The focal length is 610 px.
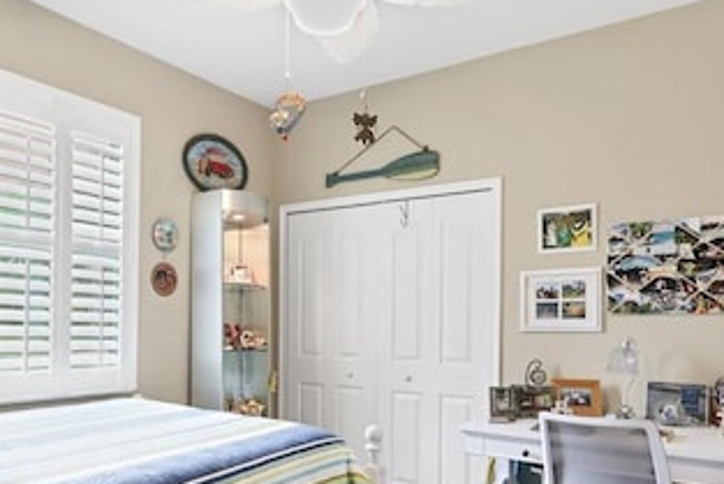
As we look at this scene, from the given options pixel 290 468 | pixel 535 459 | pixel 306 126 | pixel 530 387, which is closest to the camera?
pixel 290 468

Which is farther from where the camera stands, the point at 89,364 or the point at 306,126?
the point at 306,126

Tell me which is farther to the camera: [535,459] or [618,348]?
[618,348]

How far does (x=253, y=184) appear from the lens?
169 inches

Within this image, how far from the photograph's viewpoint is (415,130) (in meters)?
3.93

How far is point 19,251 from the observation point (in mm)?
2755

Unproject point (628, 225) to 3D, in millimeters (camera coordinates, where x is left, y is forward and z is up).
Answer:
(-1297, 3255, 50)

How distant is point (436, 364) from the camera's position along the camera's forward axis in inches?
145

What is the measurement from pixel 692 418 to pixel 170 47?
10.7 ft

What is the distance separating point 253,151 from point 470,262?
172 centimetres

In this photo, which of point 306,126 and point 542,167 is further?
point 306,126

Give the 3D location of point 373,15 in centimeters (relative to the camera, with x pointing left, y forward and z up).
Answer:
(-2, 238, 81)

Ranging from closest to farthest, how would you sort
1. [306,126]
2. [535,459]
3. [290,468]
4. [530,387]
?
[290,468]
[535,459]
[530,387]
[306,126]

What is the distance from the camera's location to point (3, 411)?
2613 mm

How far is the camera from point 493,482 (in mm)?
2976

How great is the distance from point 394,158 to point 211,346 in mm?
1643

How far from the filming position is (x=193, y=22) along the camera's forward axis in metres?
3.21

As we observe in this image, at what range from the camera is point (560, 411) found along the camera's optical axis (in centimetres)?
306

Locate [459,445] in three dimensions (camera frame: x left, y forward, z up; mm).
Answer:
(-553, 3538, -1213)

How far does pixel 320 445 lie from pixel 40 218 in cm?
180

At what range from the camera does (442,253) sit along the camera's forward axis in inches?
148

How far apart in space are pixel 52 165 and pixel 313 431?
1.88 m

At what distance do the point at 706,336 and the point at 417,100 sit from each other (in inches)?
80.5
